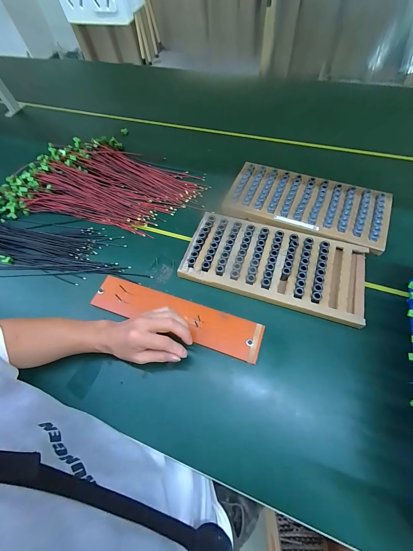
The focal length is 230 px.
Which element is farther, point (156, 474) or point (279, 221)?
point (279, 221)

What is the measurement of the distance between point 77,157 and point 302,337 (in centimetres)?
76.3

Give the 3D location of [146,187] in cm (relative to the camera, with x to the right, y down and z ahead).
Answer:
(-16.6, -24.4, 64.6)

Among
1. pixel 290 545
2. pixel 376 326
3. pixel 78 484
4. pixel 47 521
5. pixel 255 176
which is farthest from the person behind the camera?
pixel 290 545

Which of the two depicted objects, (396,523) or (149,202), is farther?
(149,202)

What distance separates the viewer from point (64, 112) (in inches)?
35.87

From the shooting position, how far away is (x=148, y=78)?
3.396ft

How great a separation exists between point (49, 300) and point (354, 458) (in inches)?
27.10

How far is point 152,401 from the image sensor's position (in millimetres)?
438

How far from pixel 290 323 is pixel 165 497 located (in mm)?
327

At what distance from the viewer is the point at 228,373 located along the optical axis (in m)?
0.454

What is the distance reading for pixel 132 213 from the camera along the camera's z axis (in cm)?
60.0

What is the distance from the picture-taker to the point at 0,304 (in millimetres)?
575

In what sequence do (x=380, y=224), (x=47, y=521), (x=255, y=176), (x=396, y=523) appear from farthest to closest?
(x=255, y=176)
(x=380, y=224)
(x=396, y=523)
(x=47, y=521)

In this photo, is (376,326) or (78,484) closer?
(78,484)

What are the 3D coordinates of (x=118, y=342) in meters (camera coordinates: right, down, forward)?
(-0.142, 0.109, 0.377)

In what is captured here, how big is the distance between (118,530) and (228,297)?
1.134ft

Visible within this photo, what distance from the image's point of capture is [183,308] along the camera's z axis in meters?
0.462

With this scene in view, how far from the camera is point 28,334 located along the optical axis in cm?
40.2

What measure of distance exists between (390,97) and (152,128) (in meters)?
0.749

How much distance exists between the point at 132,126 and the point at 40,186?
1.305ft

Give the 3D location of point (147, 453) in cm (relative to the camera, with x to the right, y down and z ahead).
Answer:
(-8.8, 26.5, 34.6)

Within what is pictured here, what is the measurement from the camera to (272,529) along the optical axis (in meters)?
0.778
